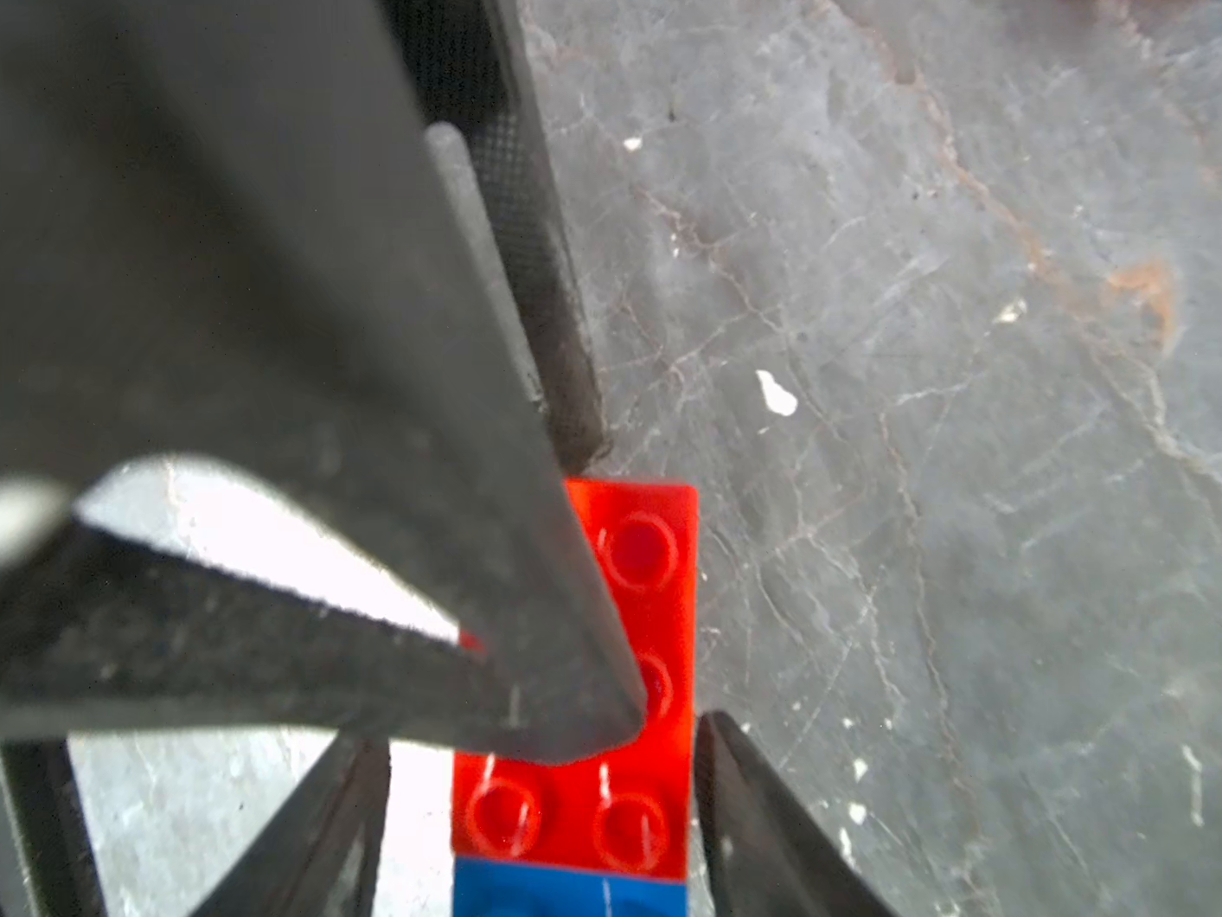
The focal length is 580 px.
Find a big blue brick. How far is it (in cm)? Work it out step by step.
Pixel: (511, 898)
Endpoints: (453, 894), (686, 894)
Size in pixels = 686 - 453 = 233 px
Physical size ~ 3.1 cm
Depth = focal length * physical size / size in pixels = 580 * 3.1 / 233 = 7.7 cm
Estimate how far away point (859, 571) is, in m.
0.131
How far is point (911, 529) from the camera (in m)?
0.130
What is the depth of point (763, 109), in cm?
13.6
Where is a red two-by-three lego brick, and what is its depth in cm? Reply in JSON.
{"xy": [597, 815], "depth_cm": 7.6}
